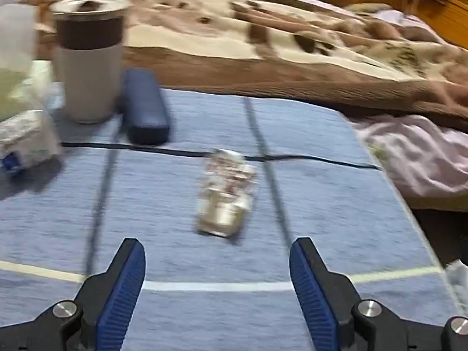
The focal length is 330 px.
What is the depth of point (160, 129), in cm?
33.7
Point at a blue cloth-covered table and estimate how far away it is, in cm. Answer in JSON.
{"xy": [170, 346], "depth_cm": 18.3}
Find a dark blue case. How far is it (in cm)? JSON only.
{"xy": [145, 106], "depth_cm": 35.8}
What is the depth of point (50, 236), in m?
0.230
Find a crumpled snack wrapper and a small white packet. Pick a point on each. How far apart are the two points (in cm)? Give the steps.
Crumpled snack wrapper: at (227, 192), depth ≈ 26.3 cm
Small white packet: at (24, 142), depth ≈ 25.1 cm
Difference across the image ≈ 18.1 cm
Depth difference = 26.3 - 25.1 = 1.2 cm
Total distance = √(difference across the image² + depth difference²) = √(18.1² + 1.2²) = 18.1 cm
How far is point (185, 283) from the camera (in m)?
0.223
